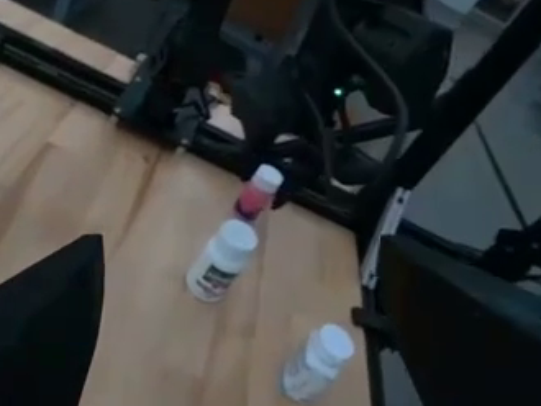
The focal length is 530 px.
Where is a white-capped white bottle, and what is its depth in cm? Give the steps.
Location: (318, 360)
Edge pixels: (287, 397), (344, 331)
Span in the image = √((344 − 287)² + (397 − 331)²) = 87 px
Real span ≈ 9.4 cm
Distance = focal length × real span / span in the image = 530 × 9.4 / 87 = 57.3 cm
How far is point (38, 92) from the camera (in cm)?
76.8
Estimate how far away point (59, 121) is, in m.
0.740
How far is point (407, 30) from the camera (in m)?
0.412
